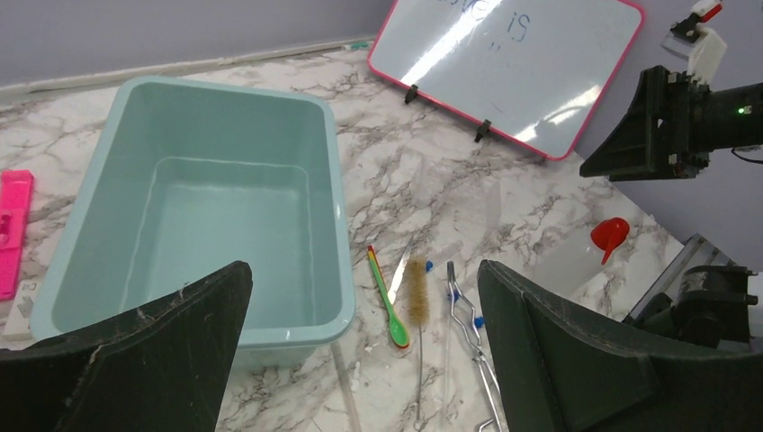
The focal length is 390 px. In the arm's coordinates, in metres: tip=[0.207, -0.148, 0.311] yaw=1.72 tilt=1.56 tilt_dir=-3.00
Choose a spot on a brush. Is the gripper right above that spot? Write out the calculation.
Brush: pixel (417, 265)
Going straight down, the gripper lands: below the picture
Offset right in the picture: about 0.127 m
Offset up in the picture: about 0.194 m
Picture right, in the arm's axes = (cos(yaw), sin(yaw)) = (cos(1.72), sin(1.72)) = (-0.149, 0.989)
Picture up, in the arm's axes = (-sin(yaw), cos(yaw)) = (-0.989, -0.149)
Move = offset right * picture right + offset up * picture up = 0.127 * (-0.149, 0.989) + 0.194 * (-0.989, -0.149) = (-0.211, 0.097) m
New position = tip + move = (0.207, -0.148) + (-0.211, 0.097) = (-0.004, -0.051) m
Length of the move = sqrt((-0.211)^2 + 0.097^2) = 0.232 m
Lined up (within 0.02 m)? 0.232 >= 0.02, so no
